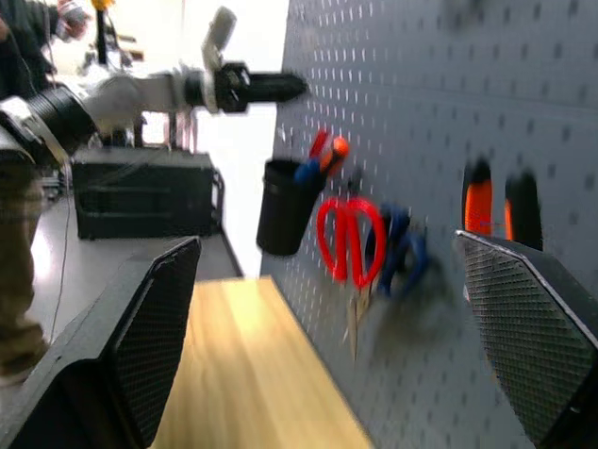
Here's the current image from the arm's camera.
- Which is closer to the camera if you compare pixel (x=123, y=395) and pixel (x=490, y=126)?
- pixel (x=123, y=395)
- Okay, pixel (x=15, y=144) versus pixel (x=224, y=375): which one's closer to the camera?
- pixel (x=15, y=144)
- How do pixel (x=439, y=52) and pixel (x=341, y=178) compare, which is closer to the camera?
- pixel (x=439, y=52)
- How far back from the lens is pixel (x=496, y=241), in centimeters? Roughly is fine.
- approx. 9 cm
